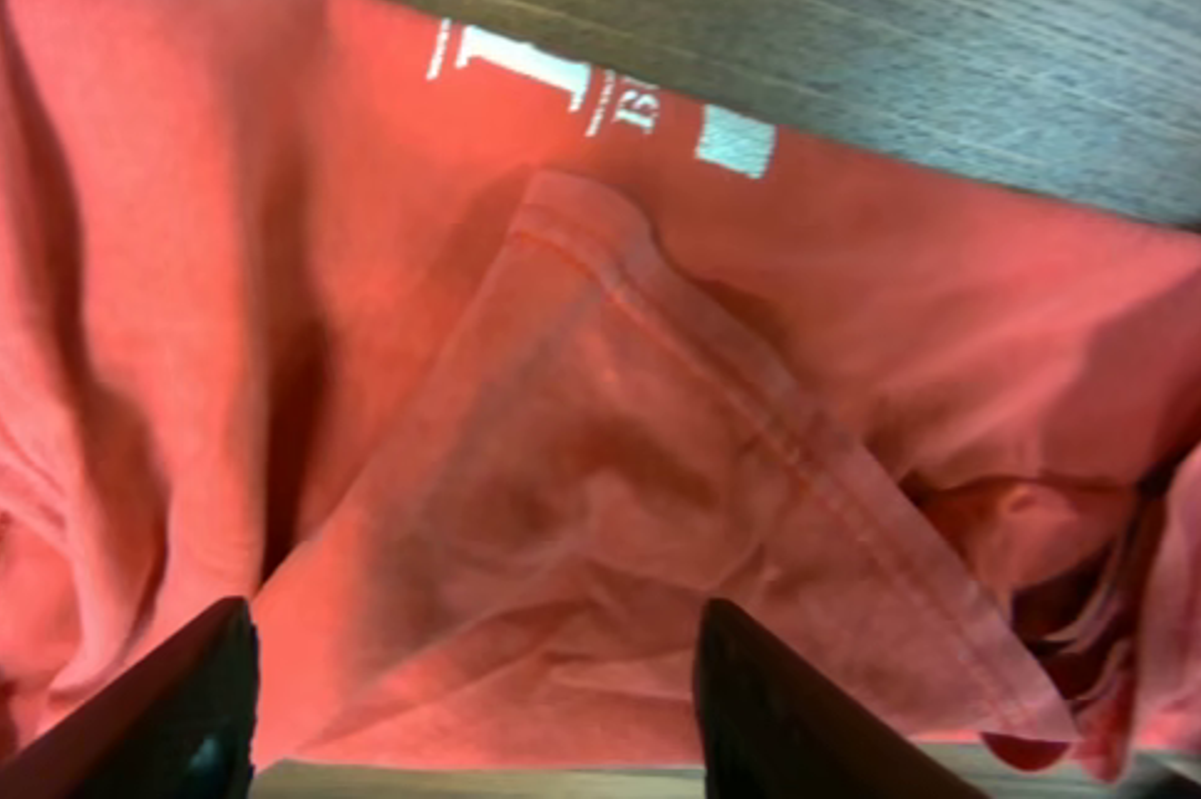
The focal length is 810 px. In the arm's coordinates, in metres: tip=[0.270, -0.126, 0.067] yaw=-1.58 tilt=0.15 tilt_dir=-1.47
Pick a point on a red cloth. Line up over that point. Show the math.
Red cloth: pixel (428, 341)
Spot straight below the gripper: (431, 407)
Error right in the picture: about 0.000 m
Error up in the picture: about 0.008 m
Picture right, in the arm's axes = (cos(yaw), sin(yaw)) = (cos(-1.58), sin(-1.58)) = (-0.009, -1.000)
Picture up, in the arm's axes = (-sin(yaw), cos(yaw)) = (1.000, -0.009)
Move = error right * picture right + error up * picture up = 0.000 * (-0.009, -1.000) + 0.008 * (1.000, -0.009) = (0.008, 0.000) m
New position = tip + move = (0.270, -0.126) + (0.008, 0.000) = (0.278, -0.126) m
Distance to move = sqrt(0.008^2 + 0.000^2) = 0.008 m
Lined up to begin with (within 0.02 m)? 0.008 < 0.02, so yes
